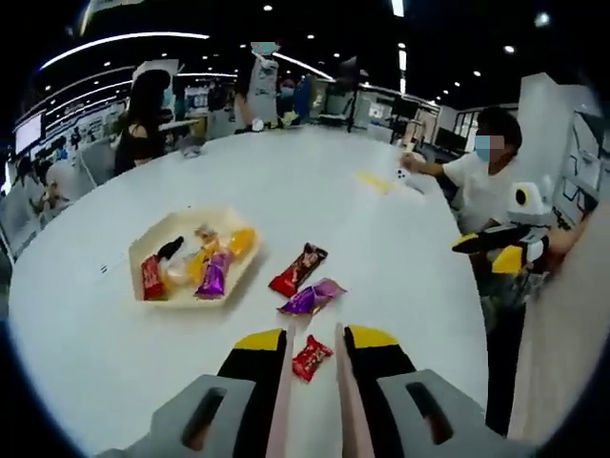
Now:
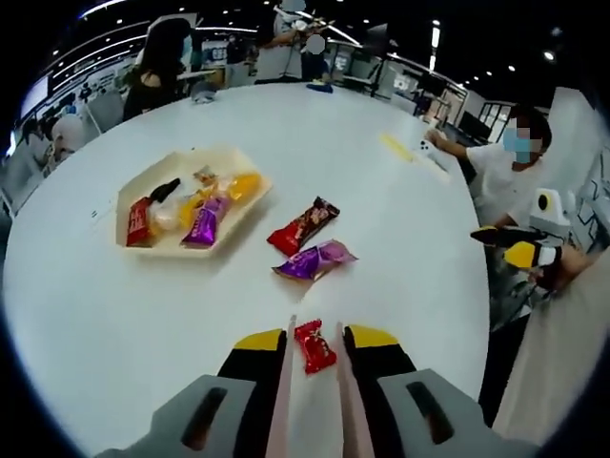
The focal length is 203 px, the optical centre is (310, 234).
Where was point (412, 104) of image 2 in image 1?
[388, 131]
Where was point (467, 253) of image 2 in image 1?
[453, 267]
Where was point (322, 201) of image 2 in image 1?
[311, 246]
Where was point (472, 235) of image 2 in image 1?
[454, 249]
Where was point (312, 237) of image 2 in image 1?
[306, 278]
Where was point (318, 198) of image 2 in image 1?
[308, 244]
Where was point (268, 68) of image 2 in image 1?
[246, 114]
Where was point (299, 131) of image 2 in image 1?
[283, 181]
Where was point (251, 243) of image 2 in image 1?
[254, 290]
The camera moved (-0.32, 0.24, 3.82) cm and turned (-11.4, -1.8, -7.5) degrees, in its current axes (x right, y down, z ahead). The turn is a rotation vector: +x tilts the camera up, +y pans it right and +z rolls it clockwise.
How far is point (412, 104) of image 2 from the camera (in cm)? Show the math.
Match in image 1: (388, 131)
Lens distortion: too large to triangulate
Depth ≈ 340.2 cm
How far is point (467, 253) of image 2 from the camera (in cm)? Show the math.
Match in image 1: (453, 267)
Lens distortion: too large to triangulate
Depth ≈ 28.2 cm
